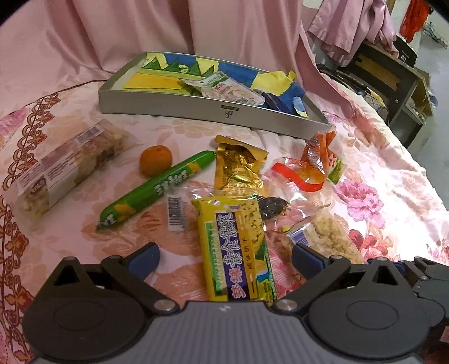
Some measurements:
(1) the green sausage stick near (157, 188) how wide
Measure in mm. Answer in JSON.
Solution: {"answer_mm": 18}
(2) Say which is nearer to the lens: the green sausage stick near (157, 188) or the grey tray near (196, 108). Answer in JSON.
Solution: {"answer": "green sausage stick"}
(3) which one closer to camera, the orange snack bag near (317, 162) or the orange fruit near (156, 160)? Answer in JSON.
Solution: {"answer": "orange fruit"}
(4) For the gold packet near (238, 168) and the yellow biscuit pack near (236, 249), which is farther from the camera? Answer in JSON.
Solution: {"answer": "gold packet"}
